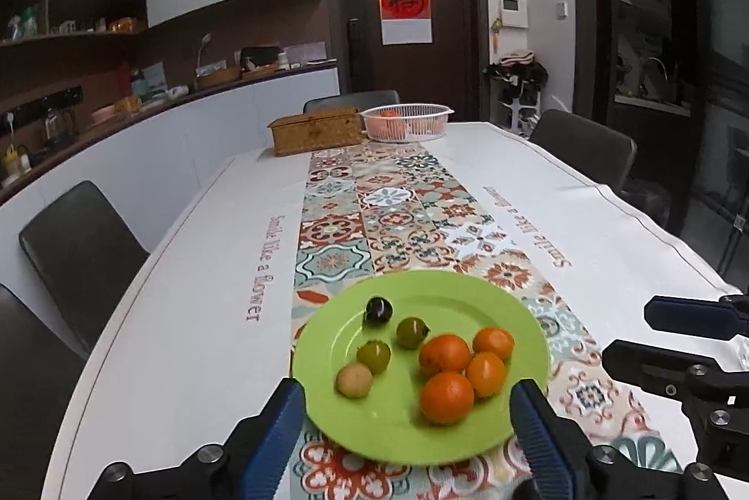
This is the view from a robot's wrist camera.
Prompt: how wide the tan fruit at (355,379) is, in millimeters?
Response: 28 millimeters

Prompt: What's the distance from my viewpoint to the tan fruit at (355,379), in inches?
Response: 10.6 inches

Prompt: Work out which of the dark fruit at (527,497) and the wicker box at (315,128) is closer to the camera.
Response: The dark fruit

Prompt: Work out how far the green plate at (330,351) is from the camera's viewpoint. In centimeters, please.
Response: 31.1 centimeters

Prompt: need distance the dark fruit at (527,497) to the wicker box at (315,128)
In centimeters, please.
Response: 97.5 centimeters

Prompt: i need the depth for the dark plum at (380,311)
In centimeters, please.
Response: 33.6 centimeters

